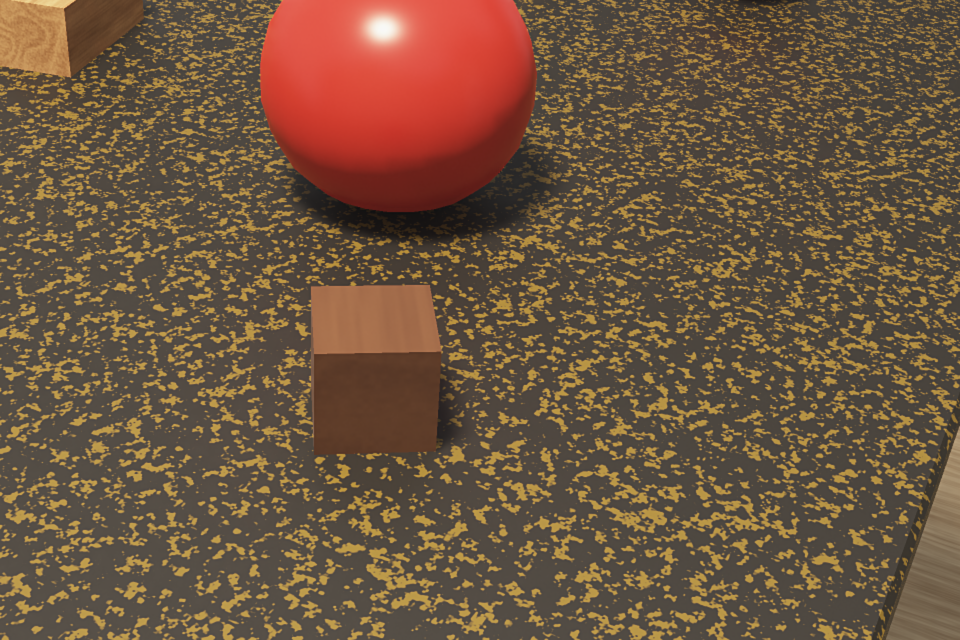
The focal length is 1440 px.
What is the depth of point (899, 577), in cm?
32.3
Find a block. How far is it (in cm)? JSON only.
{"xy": [374, 369], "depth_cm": 33.3}
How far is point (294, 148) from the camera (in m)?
0.420
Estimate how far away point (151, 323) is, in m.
0.388
